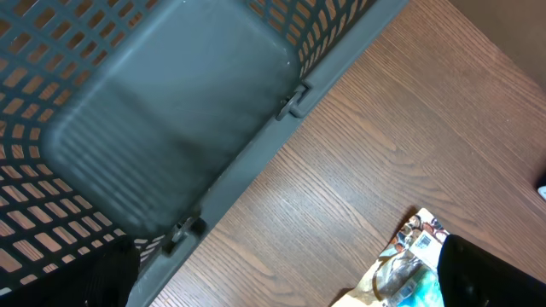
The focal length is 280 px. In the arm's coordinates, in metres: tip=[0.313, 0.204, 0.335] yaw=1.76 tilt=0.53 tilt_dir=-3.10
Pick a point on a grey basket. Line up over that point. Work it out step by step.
Grey basket: pixel (162, 90)
Going straight down, the gripper lands at: (255, 191)
Offset right in the picture ≈ -0.135 m
Offset up in the picture ≈ 0.145 m
Picture right, in the arm's axes = (cos(yaw), sin(yaw)) = (cos(1.76), sin(1.76)) = (-0.188, 0.982)
Picture up, in the arm's axes = (-sin(yaw), cos(yaw)) = (-0.982, -0.188)
Move = offset right × picture right + offset up × picture up = -0.135 × (-0.188, 0.982) + 0.145 × (-0.982, -0.188) = (-0.117, -0.160) m
New position = tip + move = (0.313, 0.204) + (-0.117, -0.160) = (0.196, 0.044) m
Length of the move = √((-0.117)² + (-0.160)²) = 0.198 m
Lined up before moving (within 0.02 m)? 0.198 ≥ 0.02, so no
